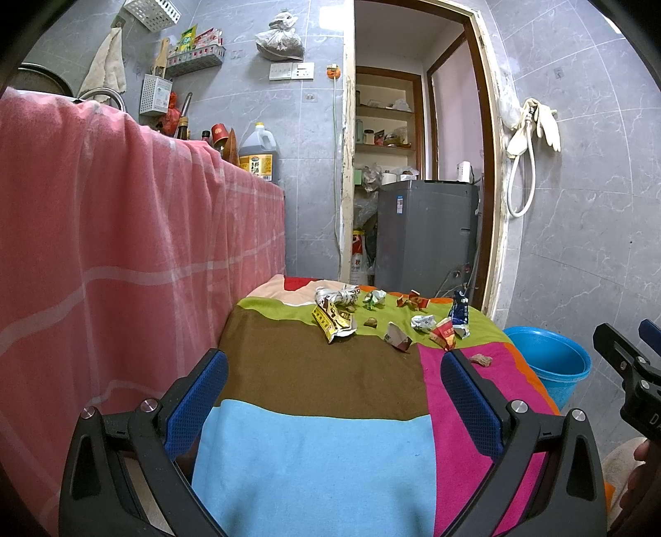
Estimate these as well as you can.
3D distance between the surface at (x=258, y=376) and the yellow wrapper at pixel (x=334, y=323) (centimetres)	12.7
range the colourful striped cloth at pixel (x=314, y=372) to the pink checked cloth at pixel (x=124, y=248) (centimetres)	21.8
the pink checked cloth at pixel (x=124, y=248) distance to camera (centimetres)	12.7
greater camera distance (the colourful striped cloth at pixel (x=314, y=372), the yellow wrapper at pixel (x=334, y=323))	yellow wrapper
relative depth the surface at (x=361, y=171) wrt the surface at (x=466, y=301) (centimetres)	152.9
